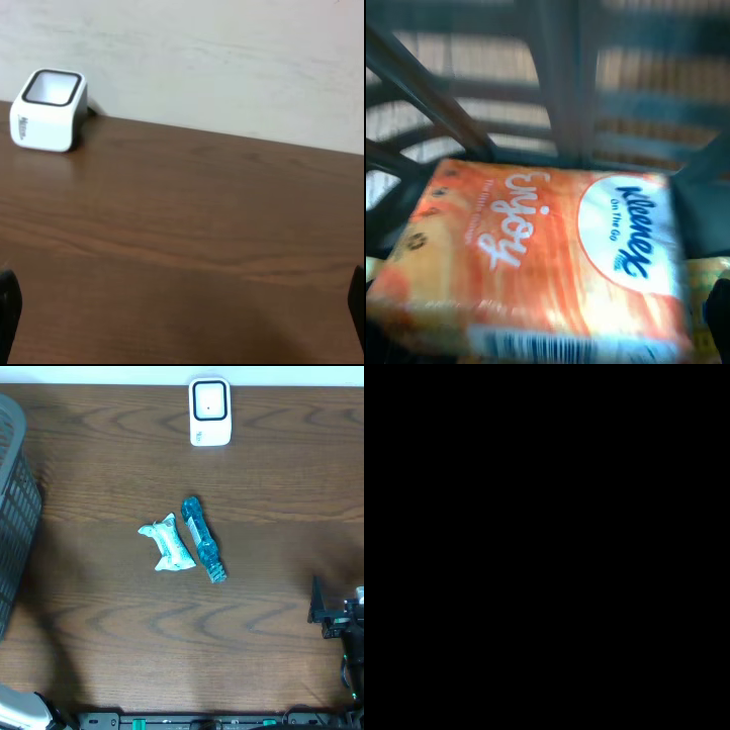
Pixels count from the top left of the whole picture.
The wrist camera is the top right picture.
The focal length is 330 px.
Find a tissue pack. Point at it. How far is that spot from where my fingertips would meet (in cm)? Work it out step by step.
Where the fingertips would meet: pixel (544, 298), depth ≈ 9.5 cm
Tissue pack: pixel (537, 252), depth ≈ 7.7 cm
Ahead = object depth - fingertip depth = 7.7 - 9.5 = -1.8 cm
Right of the fingertips ≈ -0.1 cm
Down from the fingertips ≈ -1.7 cm
Distance = √(ahead² + right² + down²) = √((-1.8)² + (-0.1)² + (-1.7)²) = 2.5 cm
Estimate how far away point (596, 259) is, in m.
0.075
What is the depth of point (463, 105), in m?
0.072
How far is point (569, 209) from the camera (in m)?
0.085
